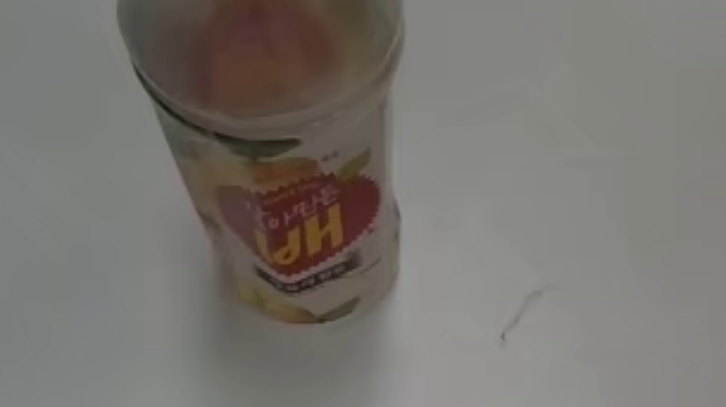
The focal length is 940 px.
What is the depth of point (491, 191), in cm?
36.9
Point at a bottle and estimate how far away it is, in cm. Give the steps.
Position in the image: (270, 39)
Opposite edges: (120, 23), (401, 23)
Size in pixels = 401 - 120 = 281 px
Real size ≈ 6.3 cm
Distance = focal length * real size / size in pixels = 940 * 6.3 / 281 = 21.1 cm
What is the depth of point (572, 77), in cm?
39.5
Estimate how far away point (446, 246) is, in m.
0.357
